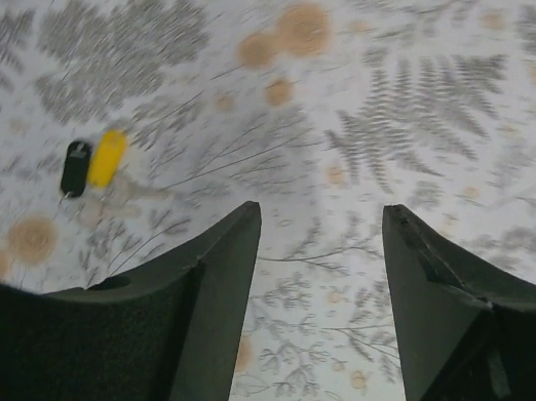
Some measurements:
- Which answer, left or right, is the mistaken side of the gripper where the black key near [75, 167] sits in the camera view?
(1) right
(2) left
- 1
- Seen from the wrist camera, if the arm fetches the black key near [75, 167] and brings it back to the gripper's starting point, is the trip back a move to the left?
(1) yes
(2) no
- 2
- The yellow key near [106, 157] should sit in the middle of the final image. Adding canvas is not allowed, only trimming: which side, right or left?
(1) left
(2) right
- 2
